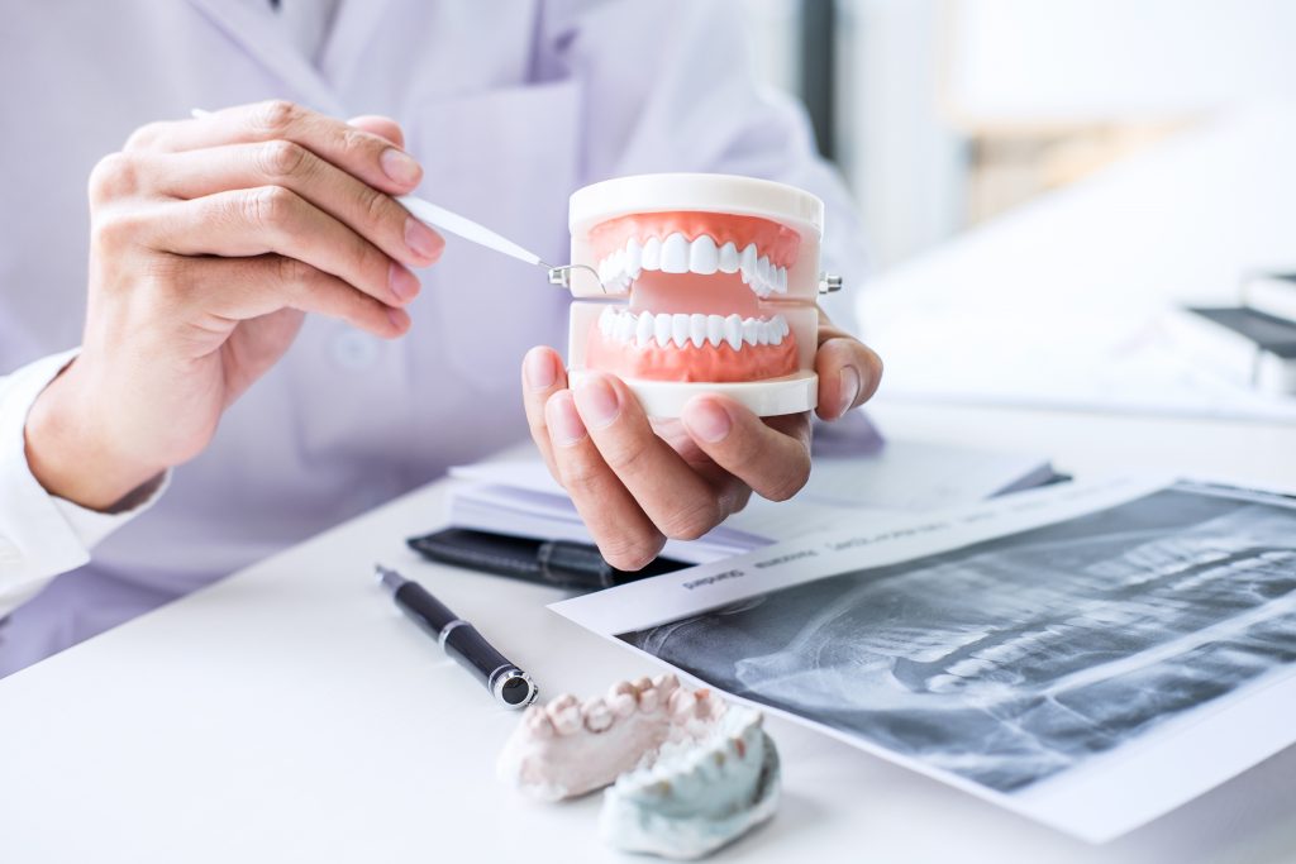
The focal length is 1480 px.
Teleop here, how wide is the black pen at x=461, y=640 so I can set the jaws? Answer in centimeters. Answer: 1.1
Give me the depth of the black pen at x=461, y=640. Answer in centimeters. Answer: 47.3
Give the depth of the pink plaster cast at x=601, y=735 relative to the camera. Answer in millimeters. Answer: 399
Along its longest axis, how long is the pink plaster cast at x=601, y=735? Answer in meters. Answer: 0.061
